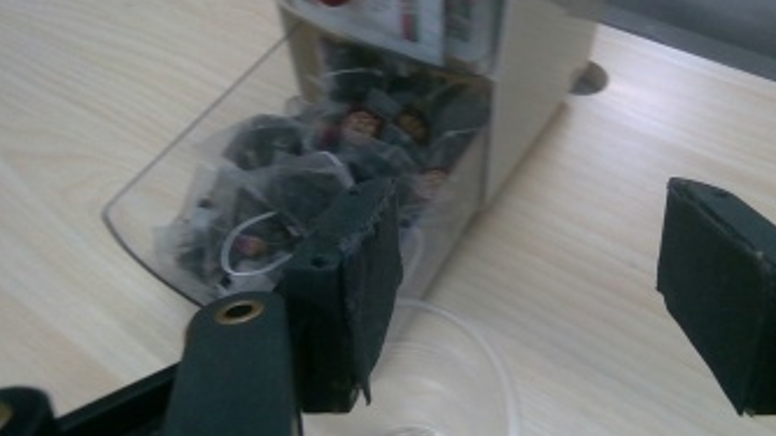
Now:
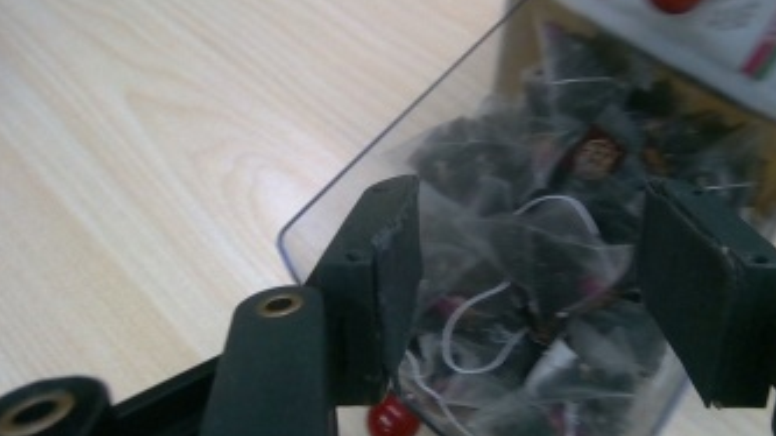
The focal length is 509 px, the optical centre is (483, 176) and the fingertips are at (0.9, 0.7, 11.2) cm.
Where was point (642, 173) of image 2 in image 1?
[402, 134]
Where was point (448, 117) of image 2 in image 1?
[249, 115]
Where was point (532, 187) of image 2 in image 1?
[307, 151]
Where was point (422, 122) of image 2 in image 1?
[225, 120]
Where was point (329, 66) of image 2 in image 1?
[188, 108]
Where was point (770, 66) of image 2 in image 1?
[416, 31]
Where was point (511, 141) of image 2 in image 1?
[298, 124]
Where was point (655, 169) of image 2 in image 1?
[410, 129]
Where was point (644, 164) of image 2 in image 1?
[399, 127]
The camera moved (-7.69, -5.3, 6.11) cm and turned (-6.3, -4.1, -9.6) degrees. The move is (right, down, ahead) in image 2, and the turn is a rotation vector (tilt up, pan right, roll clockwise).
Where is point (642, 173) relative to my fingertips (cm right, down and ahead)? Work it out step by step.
In image 1: (402, 134)
Lens distortion: small
Corrected for the turn = (402, 134) rotated by (6.3, 4.1, 9.6) degrees = (451, 68)
Parallax in x = 451 - 642 = -191 px
Pixels from centre = 451 - 483 = -32 px
Depth = (focal length × move right - pixels from centre × move ahead) / parallax = (509 × (-7.69) - (-32) × 6.11) / (-191) = (-3914.21 - (-195.52)) / (-191) = -3718.69 / (-191) = 19.5 cm
Right of the camera = (x - centre x) × depth / focal length = (642 - 483) × 19.5 / 509 = 6.1 cm
Down from the camera = (y - centre y) × depth / focal length = (173 - 176) × 19.5 / 509 = -0.1 cm
Offset = (right, down, depth) - fingertips = (6.1, -0.1, 19.5) - (0.9, 0.7, 11.2) = (5.2, -0.8, 8.3) cm
Between the fingers? no
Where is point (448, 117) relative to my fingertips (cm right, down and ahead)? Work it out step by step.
In image 1: (249, 115)
Lens distortion: small
Corrected for the turn = (249, 115) rotated by (6.3, 4.1, 9.6) degrees = (305, 25)
Parallax in x = 305 - 448 = -143 px
Pixels from centre = 305 - 483 = -178 px
Depth = (focal length × move right - pixels from centre × move ahead) / parallax = (509 × (-7.69) - (-178) × 6.11) / (-143) = (-3914.21 - (-1087.58)) / (-143) = -2826.63 / (-143) = 19.8 cm
Right of the camera = (x - centre x) × depth / focal length = (448 - 483) × 19.8 / 509 = -1.4 cm
Down from the camera = (y - centre y) × depth / focal length = (117 - 176) × 19.8 / 509 = -2.3 cm
Offset = (right, down, depth) - fingertips = (-1.4, -2.3, 19.8) - (0.9, 0.7, 11.2) = (-2.3, -3.0, 8.6) cm
Between the fingers? no
